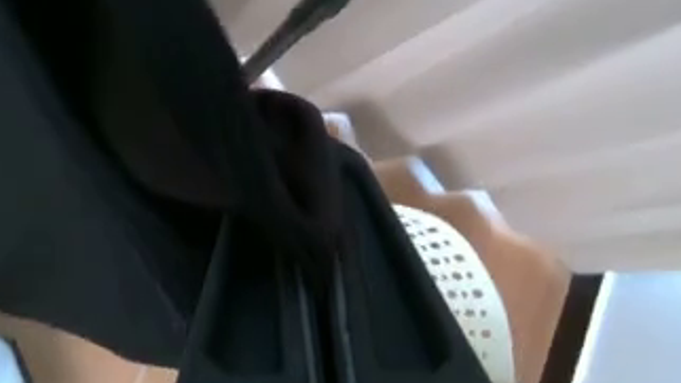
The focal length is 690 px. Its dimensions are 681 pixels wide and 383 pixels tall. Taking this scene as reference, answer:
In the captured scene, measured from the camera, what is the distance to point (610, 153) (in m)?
1.084

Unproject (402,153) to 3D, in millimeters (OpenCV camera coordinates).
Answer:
(121, -78, 1407)

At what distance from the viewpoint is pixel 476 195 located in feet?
4.668

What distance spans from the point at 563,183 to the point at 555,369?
38.9cm

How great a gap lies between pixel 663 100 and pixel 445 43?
11.39 inches

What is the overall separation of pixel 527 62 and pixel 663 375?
0.571 meters

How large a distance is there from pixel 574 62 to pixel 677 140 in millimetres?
188

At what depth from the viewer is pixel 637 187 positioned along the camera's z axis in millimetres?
1136

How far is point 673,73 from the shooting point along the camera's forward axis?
34.46 inches

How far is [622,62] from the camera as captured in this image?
893mm

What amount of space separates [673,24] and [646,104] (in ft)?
0.531

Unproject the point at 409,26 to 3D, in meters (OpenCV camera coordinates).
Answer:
(0.097, -0.241, 1.019)

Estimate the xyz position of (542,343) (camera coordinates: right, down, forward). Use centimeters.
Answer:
(40.8, 31.1, 147.8)

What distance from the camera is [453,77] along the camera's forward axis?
42.78 inches

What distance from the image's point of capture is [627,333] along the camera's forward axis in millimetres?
1270

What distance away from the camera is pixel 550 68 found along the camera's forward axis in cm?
96.5

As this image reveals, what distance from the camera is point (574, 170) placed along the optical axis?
3.873 feet
